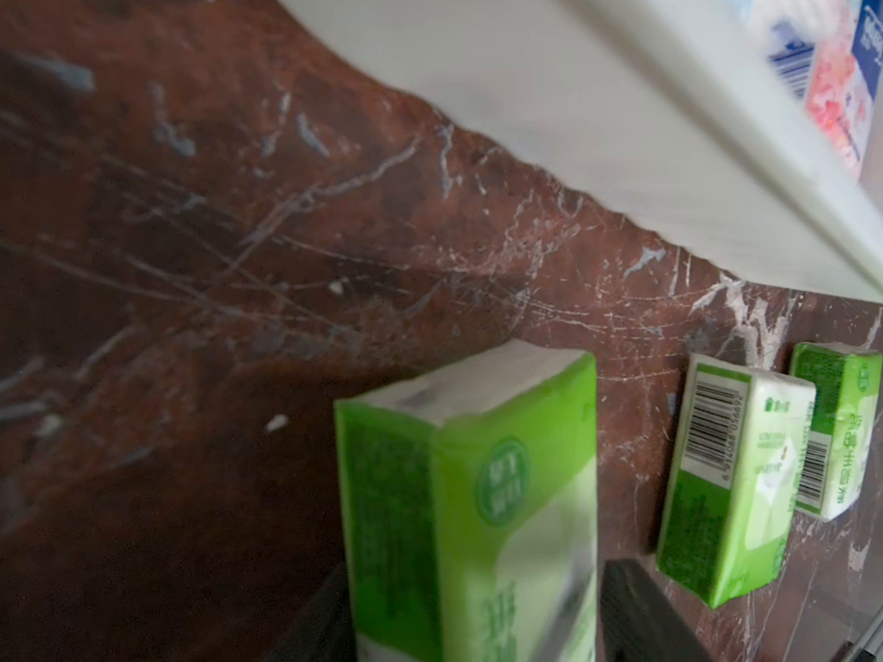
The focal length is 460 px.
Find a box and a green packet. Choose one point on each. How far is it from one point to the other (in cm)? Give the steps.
Box: pixel (844, 370), depth: about 20.9 cm
Green packet: pixel (465, 447), depth: about 6.3 cm
Offset in the image plane: about 16.5 cm
Depth offset = 20.9 - 6.3 = 14.6 cm
Straight-line distance = sqrt(offset in the image plane^2 + depth offset^2) = sqrt(16.5^2 + 14.6^2) = 22.0 cm
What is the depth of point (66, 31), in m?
0.06
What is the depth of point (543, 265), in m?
0.12
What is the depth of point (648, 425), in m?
0.16
